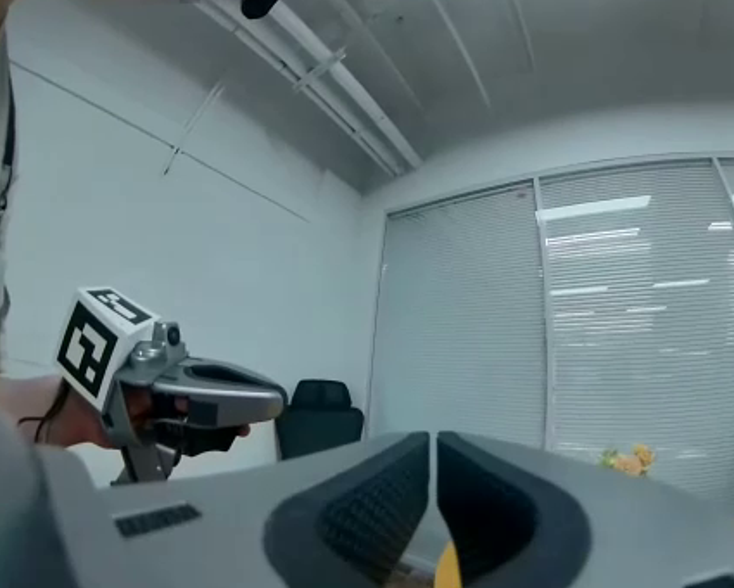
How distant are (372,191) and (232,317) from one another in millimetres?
1427

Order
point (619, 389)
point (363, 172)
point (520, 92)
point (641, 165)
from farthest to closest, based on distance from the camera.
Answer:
point (363, 172), point (520, 92), point (641, 165), point (619, 389)

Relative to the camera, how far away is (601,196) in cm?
96.3

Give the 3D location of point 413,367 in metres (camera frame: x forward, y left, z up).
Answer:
(1.460, -0.262, -0.428)

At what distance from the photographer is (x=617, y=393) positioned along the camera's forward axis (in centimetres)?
75.0

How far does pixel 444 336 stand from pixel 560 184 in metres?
1.092

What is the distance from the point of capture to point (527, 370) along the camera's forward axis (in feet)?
3.449

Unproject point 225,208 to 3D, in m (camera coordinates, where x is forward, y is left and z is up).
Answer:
(1.324, 0.757, 0.445)

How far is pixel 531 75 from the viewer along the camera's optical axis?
1376mm

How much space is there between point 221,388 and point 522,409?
4.166 ft

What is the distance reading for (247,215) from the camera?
4.644ft

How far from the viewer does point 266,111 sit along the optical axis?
1.552 m

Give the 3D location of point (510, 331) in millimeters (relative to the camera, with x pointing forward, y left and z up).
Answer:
(1153, -706, -185)

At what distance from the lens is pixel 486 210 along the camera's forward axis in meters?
1.401

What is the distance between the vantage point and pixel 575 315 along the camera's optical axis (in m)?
0.956

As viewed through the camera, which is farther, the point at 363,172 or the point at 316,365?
the point at 363,172

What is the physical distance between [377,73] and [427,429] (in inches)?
105.91

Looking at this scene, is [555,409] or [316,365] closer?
[555,409]

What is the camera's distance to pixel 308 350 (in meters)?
1.562

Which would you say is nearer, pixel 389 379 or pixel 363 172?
pixel 389 379

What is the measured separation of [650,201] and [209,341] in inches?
89.15

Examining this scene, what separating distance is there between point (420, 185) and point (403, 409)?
1.495 metres

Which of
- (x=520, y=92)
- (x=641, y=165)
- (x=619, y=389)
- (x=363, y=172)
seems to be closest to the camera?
(x=619, y=389)
